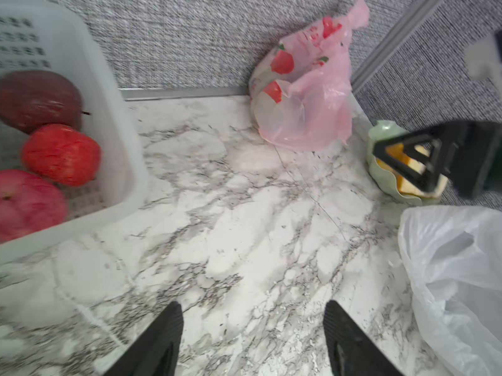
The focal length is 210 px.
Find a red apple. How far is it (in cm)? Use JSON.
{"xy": [60, 153], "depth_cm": 21.8}
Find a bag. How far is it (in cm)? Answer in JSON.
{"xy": [300, 88], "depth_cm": 36.0}
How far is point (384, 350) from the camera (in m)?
0.351
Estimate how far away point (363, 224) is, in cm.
44.6
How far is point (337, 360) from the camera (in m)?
0.081
